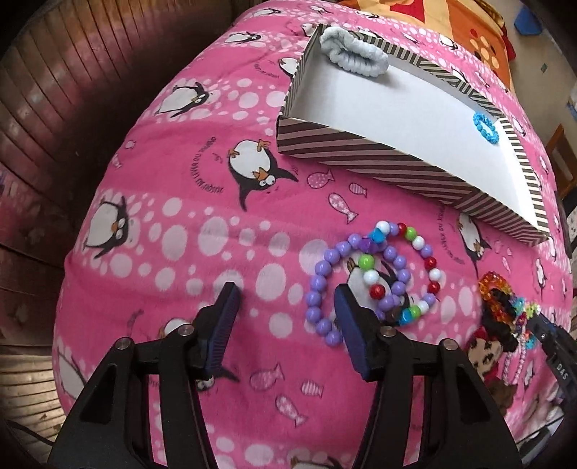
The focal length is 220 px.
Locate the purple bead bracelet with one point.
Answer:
(320, 288)

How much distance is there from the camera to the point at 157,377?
10.0 cm

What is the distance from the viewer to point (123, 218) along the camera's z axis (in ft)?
0.42

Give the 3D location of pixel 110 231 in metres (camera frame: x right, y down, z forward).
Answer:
(-0.126, -0.003, 0.123)

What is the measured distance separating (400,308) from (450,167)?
0.497ft

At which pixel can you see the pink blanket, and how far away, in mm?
(224, 201), 137 mm

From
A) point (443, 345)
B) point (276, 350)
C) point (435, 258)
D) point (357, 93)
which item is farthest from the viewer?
point (357, 93)

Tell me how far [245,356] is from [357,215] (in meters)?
0.11

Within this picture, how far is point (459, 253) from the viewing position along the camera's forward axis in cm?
14.0

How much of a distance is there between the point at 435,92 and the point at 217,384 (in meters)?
0.39

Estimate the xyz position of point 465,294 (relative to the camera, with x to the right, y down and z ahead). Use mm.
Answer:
(143, 47, 129)

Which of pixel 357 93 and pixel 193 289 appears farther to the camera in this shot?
pixel 357 93

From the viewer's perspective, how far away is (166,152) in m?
0.15

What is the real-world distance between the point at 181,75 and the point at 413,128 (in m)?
0.25

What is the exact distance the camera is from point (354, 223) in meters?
0.14

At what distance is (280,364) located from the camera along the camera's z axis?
111mm

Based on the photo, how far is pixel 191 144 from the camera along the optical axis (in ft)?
0.49

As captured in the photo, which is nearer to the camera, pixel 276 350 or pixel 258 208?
pixel 276 350

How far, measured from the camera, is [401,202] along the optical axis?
0.486 ft
